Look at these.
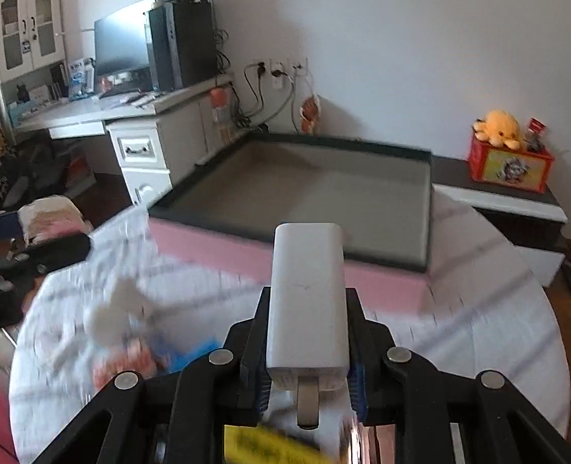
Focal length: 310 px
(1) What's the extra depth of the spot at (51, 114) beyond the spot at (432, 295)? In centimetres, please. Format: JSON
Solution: {"result_cm": 110.6}
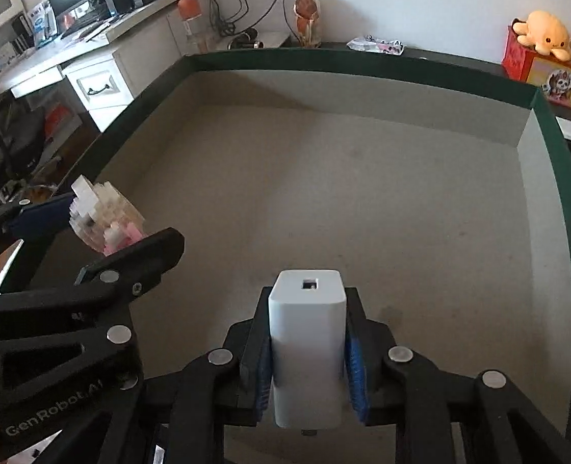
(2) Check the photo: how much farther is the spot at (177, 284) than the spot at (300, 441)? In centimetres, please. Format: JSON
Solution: {"result_cm": 5.3}
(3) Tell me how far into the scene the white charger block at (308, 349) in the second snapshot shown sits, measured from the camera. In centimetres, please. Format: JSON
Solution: {"result_cm": 8.2}
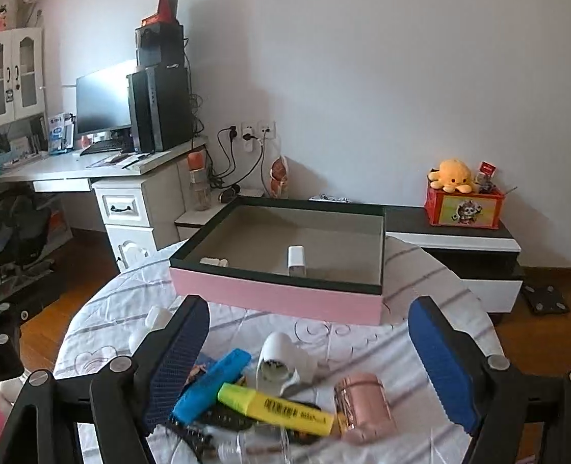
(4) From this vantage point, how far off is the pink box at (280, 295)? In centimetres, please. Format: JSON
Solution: {"result_cm": 36.8}
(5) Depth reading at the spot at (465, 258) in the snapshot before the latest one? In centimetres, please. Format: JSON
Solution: {"result_cm": 14.5}
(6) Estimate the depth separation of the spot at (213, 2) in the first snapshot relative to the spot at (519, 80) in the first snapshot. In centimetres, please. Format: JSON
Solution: {"result_cm": 25.2}
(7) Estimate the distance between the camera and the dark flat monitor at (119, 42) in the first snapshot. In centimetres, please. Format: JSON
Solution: {"result_cm": 124.1}
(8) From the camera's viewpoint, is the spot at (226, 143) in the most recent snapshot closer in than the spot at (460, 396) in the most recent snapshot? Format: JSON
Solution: {"result": false}
